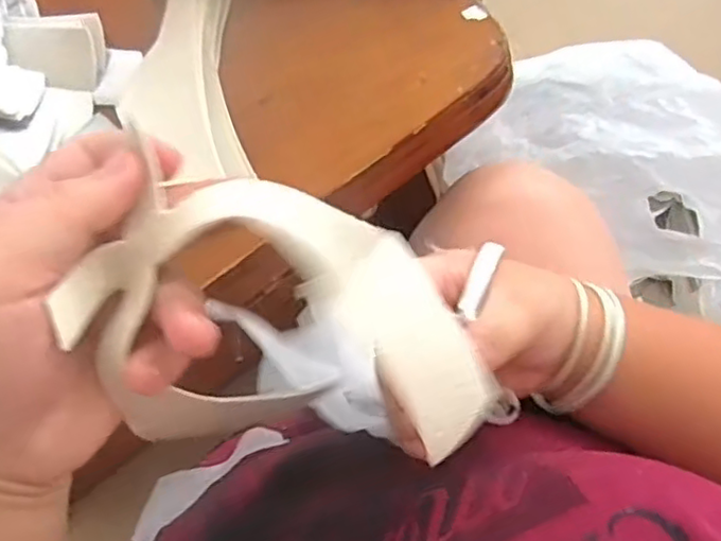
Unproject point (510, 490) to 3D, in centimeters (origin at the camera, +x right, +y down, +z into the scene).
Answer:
(5.8, 8.5, 26.5)

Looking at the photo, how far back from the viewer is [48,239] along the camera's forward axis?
0.661ft

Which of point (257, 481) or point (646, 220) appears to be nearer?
point (257, 481)

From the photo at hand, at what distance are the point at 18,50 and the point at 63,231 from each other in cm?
31.9

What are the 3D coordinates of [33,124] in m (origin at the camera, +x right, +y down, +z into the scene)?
(-0.213, -0.095, 0.446)

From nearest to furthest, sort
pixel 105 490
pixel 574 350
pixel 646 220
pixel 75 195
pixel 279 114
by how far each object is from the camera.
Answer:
pixel 75 195 < pixel 574 350 < pixel 279 114 < pixel 646 220 < pixel 105 490

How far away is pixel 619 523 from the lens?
0.24 metres

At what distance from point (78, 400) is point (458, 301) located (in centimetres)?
16.9

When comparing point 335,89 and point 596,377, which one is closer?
point 596,377

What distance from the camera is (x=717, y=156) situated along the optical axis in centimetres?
58.3

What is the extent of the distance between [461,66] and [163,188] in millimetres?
301

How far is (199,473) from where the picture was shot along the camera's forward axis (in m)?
0.42

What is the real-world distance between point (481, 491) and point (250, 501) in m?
0.12

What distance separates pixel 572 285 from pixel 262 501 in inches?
7.30

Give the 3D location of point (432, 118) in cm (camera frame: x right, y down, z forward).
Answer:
(4.8, -10.3, 46.3)

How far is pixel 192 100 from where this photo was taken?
1.432 feet

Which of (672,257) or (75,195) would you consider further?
(672,257)

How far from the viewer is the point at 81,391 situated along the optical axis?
8.83 inches

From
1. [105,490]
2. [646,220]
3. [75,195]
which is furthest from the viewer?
[105,490]

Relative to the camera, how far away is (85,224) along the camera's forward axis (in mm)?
210

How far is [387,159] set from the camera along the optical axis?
18.10 inches

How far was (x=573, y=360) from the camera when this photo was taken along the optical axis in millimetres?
340

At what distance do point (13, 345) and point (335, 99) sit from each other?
0.32 metres
